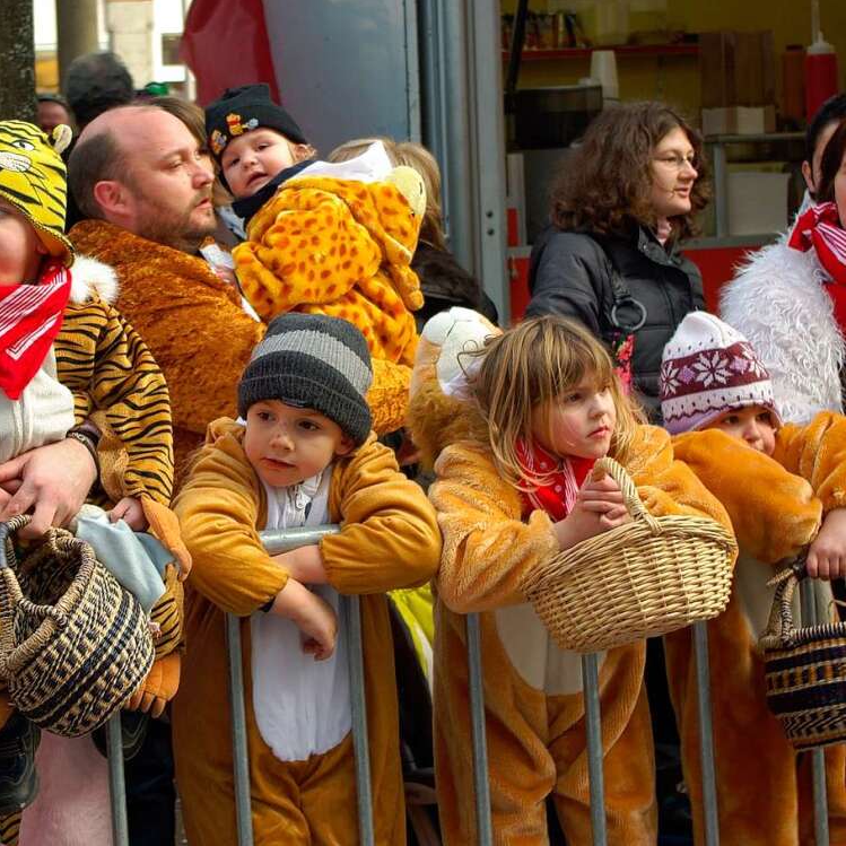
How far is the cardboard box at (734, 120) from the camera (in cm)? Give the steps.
Endpoints: (702, 120), (776, 120)
Actual size ≈ 38.9 cm
Size in the image = 776 - 702 = 74 px
Focal length ≈ 1670 px
Depth = focal length × actual size / size in the image = 1670 × 38.9 / 74 = 877.9 cm
